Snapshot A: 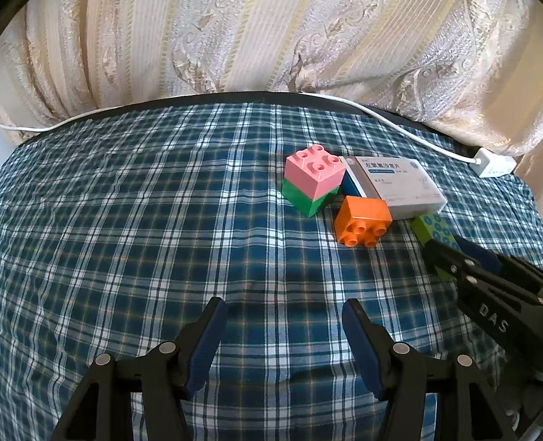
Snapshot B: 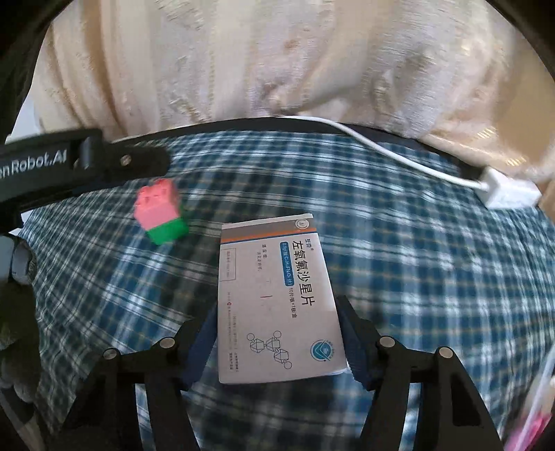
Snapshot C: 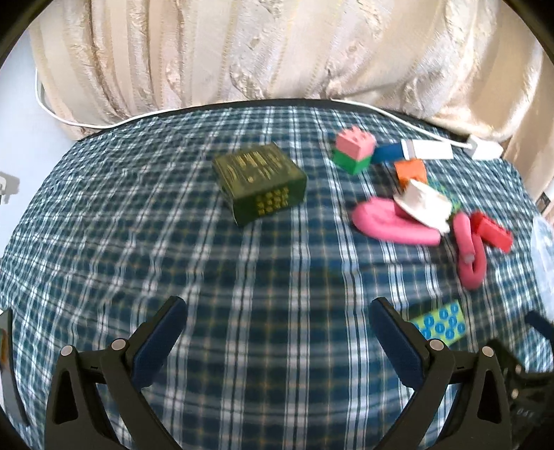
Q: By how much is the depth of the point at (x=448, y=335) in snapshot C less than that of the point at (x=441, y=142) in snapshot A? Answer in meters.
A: 0.198 m
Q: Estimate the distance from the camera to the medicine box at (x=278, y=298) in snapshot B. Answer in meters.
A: 0.109 m
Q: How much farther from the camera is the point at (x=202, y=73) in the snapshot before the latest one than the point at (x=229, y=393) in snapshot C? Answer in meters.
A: 0.129 m
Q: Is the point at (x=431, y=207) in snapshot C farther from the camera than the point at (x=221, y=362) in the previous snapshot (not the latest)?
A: yes
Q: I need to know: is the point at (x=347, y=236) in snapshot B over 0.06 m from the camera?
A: yes
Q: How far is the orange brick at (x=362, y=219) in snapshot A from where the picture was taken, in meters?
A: 0.140 m
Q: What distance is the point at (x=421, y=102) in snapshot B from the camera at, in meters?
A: 0.155 m
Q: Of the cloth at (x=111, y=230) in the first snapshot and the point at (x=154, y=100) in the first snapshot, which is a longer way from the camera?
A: the point at (x=154, y=100) in the first snapshot
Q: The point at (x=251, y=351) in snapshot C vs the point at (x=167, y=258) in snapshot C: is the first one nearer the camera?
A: yes
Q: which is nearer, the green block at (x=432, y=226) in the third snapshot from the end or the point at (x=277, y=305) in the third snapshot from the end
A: the point at (x=277, y=305) in the third snapshot from the end
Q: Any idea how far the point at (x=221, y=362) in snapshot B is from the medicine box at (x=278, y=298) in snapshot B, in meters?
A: 0.043 m
